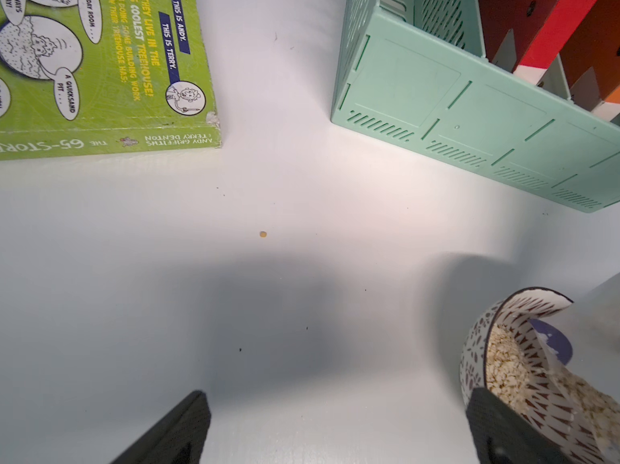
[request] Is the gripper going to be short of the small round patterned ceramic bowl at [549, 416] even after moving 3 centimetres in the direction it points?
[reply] yes
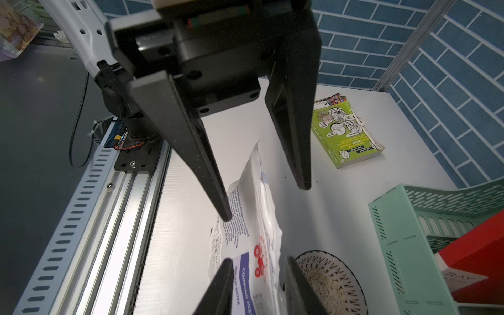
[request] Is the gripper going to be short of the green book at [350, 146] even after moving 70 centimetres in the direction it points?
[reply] no
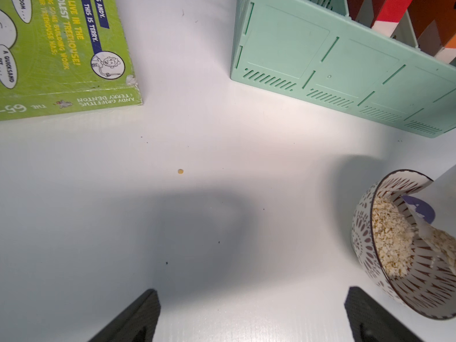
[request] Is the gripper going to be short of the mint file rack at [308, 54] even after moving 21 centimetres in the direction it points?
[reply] no
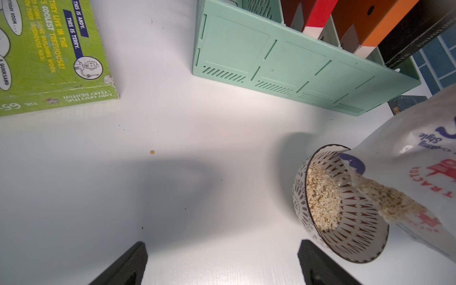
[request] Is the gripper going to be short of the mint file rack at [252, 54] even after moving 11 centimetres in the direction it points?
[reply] yes
